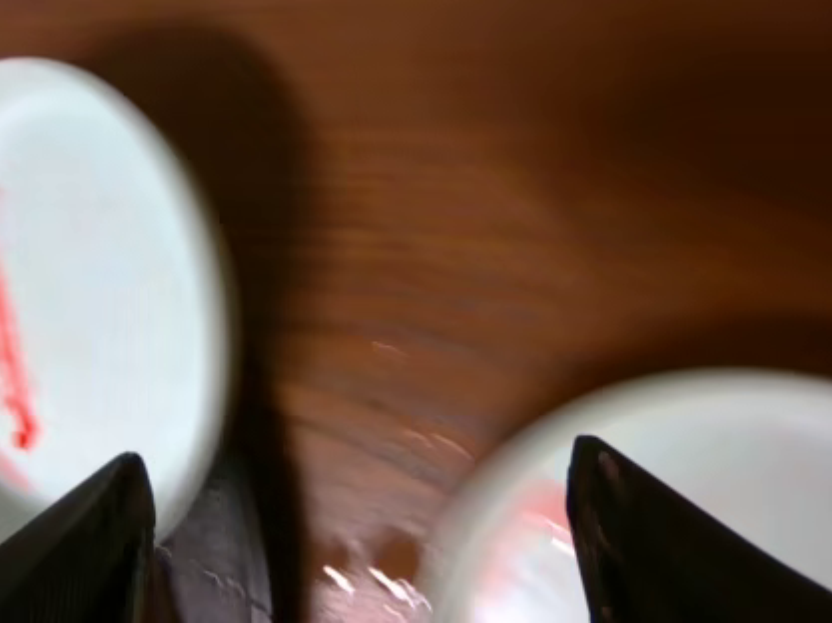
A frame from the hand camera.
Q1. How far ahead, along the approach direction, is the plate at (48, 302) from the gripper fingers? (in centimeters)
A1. 15.0 cm along the approach axis.

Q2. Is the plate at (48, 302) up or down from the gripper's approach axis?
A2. It's down in the gripper's frame.

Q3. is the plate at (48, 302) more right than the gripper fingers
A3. No

